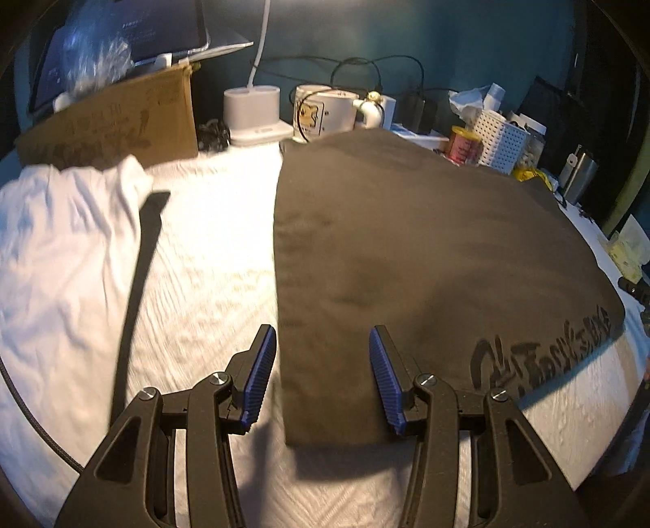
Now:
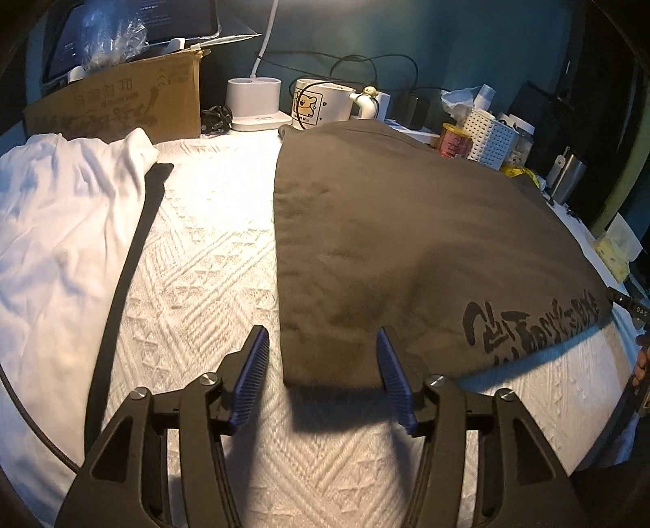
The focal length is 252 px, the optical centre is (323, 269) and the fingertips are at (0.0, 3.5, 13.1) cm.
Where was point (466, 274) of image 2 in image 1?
[477, 306]
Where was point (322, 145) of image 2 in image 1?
[324, 162]
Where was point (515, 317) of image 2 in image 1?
[525, 349]
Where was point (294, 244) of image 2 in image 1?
[295, 287]
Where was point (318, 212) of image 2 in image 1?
[320, 245]
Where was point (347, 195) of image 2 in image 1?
[350, 222]
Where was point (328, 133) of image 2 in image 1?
[331, 146]
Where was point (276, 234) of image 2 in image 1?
[276, 275]
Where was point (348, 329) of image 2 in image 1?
[351, 387]
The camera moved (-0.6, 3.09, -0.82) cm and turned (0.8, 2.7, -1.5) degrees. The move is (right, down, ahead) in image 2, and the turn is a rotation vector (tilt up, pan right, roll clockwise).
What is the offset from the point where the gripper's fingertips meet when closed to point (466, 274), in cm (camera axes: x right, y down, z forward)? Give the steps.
In image 1: (477, 306)
Lens distortion: too large to triangulate
Depth ≈ 18.5 cm
Right of the camera ≈ 12.0 cm
Down from the camera ≈ 0.4 cm
From the fingertips = (right, down, depth) - fingertips = (12.0, 0.4, 18.5) - (0.0, 3.5, 13.1) = (12.0, -3.1, 5.4) cm
Between the fingers? no
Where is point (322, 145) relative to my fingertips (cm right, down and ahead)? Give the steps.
In image 1: (324, 162)
Lens distortion: too large to triangulate
Depth ≈ 26.1 cm
Right of the camera ≈ -0.1 cm
Down from the camera ≈ -14.1 cm
From the fingertips = (right, down, depth) - fingertips = (-0.1, -14.1, 26.1) - (0.0, 3.5, 13.1) = (-0.1, -17.6, 13.0) cm
Between the fingers? no
